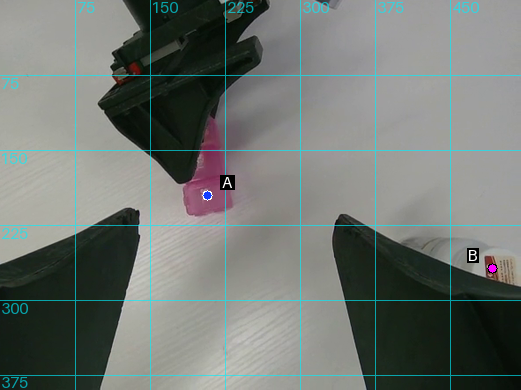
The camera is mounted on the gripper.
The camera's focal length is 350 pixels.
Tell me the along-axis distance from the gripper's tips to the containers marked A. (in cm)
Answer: 10 cm.
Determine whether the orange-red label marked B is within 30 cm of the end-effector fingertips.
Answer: Yes.
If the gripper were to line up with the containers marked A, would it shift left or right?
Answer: Left.
